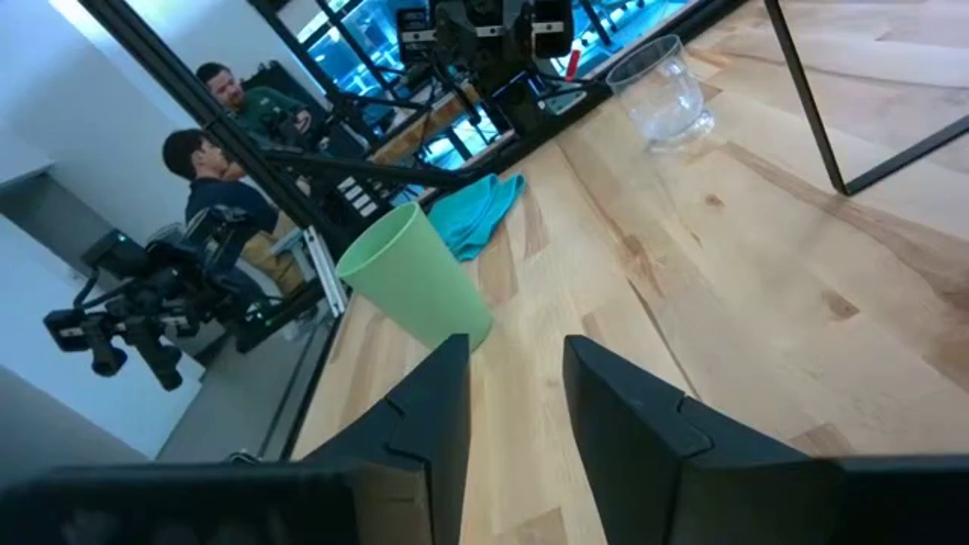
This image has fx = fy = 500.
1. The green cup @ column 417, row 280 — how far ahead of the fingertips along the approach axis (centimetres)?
25.9 cm
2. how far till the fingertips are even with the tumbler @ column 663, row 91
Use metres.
0.382 m
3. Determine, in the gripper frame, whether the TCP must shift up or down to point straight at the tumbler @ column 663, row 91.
up
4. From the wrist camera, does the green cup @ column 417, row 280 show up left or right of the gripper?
left
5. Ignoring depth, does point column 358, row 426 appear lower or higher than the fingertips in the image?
lower
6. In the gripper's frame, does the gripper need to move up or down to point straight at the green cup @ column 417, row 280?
down
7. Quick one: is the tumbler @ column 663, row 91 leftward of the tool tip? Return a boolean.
false
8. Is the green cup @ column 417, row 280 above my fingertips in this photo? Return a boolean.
true
